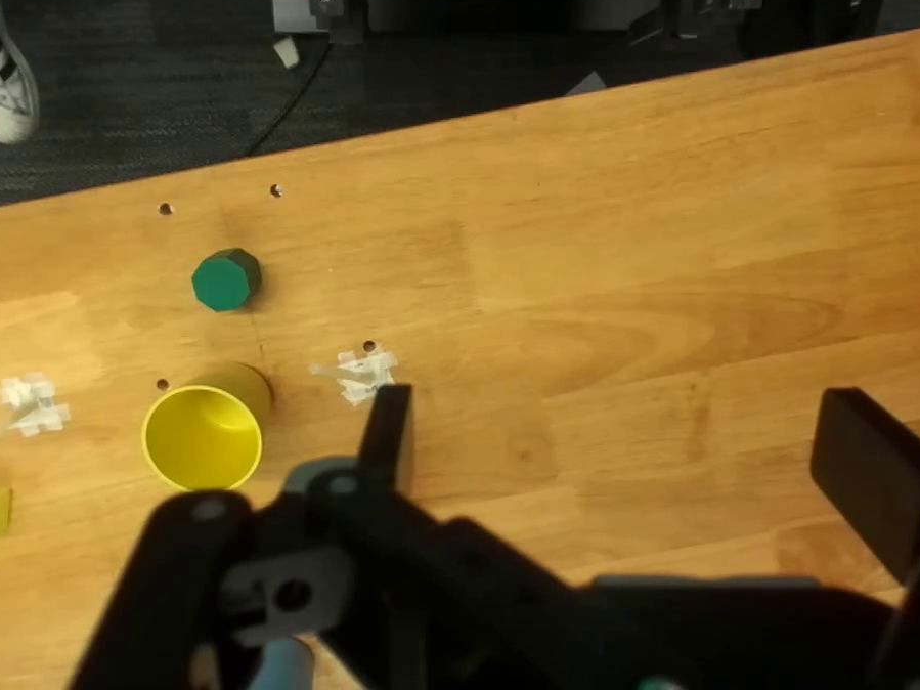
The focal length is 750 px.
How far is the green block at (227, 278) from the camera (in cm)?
51.5
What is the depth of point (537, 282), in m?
0.558
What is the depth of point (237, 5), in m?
1.163
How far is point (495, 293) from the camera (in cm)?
55.9
